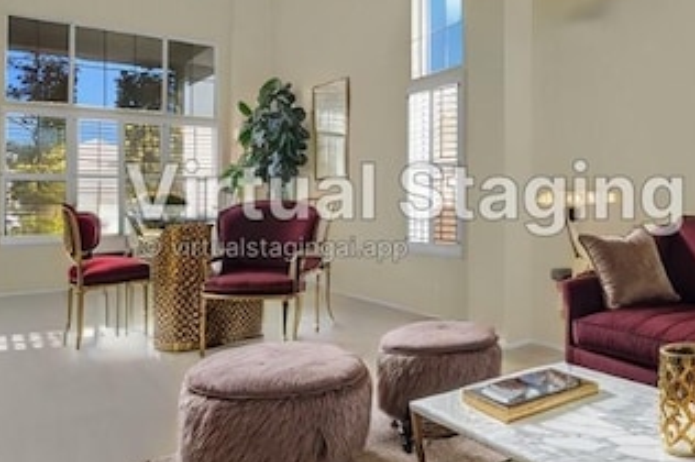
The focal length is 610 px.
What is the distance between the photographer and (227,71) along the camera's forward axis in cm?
796

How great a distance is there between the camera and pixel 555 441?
158 cm

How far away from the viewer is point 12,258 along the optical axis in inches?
279

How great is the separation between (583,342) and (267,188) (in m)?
5.20

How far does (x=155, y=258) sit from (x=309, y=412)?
268 cm

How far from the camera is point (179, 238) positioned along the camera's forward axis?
4355 millimetres

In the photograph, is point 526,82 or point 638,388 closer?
point 638,388

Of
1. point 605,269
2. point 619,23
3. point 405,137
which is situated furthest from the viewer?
point 405,137

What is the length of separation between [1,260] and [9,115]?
4.89ft

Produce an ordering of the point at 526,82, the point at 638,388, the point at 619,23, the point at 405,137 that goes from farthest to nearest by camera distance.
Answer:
the point at 405,137
the point at 526,82
the point at 619,23
the point at 638,388

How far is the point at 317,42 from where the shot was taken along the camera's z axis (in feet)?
22.8

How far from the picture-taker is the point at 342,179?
6.57m

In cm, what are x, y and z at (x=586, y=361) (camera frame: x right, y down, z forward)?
(116, 64, 281)

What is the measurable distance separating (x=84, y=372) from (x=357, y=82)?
3.61 m

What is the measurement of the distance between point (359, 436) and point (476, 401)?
556 millimetres

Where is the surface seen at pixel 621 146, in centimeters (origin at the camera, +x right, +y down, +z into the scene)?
(172, -53, 353)

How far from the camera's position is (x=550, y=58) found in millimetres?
4022

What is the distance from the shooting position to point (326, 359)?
2.34m

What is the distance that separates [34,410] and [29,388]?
1.34ft

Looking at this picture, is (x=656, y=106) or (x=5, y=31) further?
(x=5, y=31)

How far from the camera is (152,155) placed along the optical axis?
7.78m

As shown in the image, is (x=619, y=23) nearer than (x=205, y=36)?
Yes

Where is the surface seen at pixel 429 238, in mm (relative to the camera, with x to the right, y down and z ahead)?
(742, 62, 5237)
